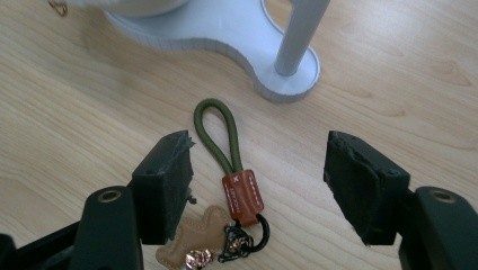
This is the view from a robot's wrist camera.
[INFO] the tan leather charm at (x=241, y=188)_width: 0.9 inches
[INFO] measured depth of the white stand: 8.6 inches
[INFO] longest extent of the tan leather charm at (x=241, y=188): 1.5 inches
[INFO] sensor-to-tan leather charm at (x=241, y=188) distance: 7.0 inches
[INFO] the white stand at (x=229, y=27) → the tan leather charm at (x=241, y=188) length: 5.6 inches
